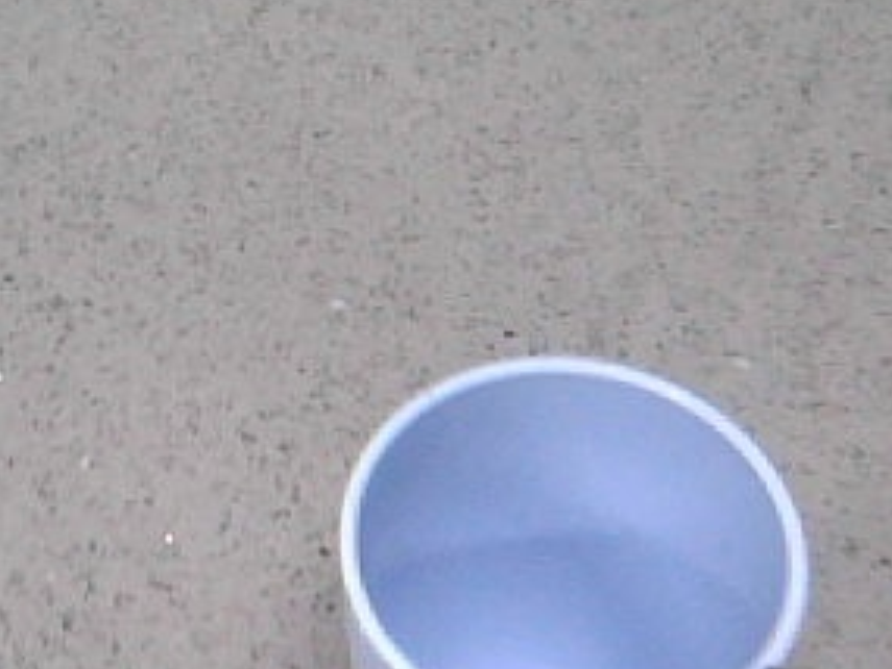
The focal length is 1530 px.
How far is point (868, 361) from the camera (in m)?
0.422
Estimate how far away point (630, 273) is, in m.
0.440
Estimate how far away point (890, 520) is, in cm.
39.1
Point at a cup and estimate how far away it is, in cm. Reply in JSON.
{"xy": [574, 551], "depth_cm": 32.1}
